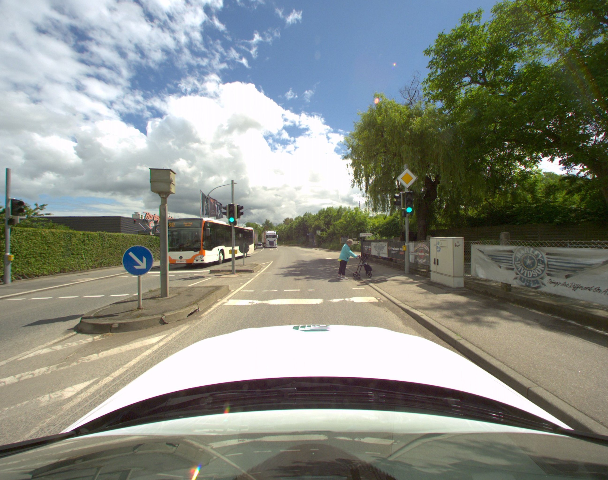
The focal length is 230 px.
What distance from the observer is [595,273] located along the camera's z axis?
341 centimetres

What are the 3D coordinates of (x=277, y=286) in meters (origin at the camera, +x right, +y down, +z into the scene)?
(-1.01, 1.57, 7.50)

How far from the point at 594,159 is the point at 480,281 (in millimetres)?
10540

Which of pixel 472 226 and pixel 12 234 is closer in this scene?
pixel 12 234

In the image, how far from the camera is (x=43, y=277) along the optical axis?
979cm

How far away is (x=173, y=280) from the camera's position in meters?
9.01

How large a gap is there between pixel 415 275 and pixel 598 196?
10.4 meters

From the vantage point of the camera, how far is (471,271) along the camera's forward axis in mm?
5935

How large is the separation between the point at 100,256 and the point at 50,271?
264cm

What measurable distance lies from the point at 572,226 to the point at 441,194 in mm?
8621

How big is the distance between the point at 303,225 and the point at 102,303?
56.7 metres

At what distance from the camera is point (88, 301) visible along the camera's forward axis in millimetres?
6048

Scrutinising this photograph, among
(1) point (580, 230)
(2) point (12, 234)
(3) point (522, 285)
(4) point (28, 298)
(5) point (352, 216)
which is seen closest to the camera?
(3) point (522, 285)

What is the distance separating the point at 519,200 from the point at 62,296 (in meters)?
25.2

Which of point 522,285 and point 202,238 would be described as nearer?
point 522,285

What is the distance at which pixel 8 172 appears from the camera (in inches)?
329

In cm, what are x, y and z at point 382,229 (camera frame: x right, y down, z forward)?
(1188, -153, 3635)

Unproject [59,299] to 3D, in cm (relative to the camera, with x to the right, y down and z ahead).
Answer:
(-686, 167, 628)

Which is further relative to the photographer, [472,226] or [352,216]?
[352,216]

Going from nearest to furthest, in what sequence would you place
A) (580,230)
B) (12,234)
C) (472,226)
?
(12,234) → (580,230) → (472,226)

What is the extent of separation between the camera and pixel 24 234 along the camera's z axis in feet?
29.8

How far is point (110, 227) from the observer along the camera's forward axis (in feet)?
81.5

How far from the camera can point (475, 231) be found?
1689 centimetres
